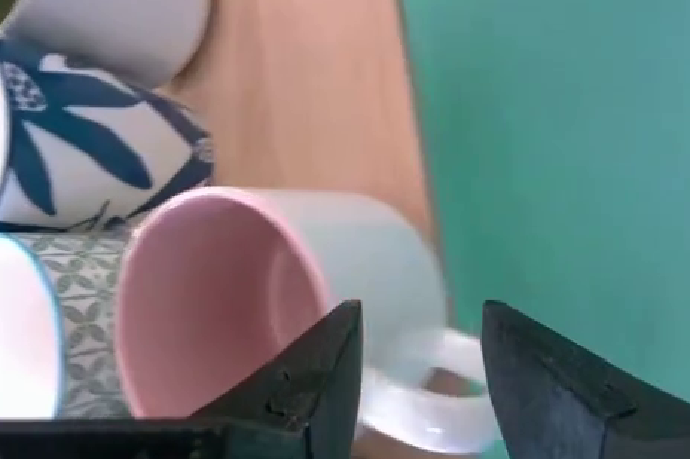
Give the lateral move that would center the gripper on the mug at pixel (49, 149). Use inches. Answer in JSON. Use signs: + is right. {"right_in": -5.2}
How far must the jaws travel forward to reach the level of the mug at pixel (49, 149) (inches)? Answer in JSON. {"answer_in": 3.1}
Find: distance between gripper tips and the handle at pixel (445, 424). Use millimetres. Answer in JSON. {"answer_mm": 35}
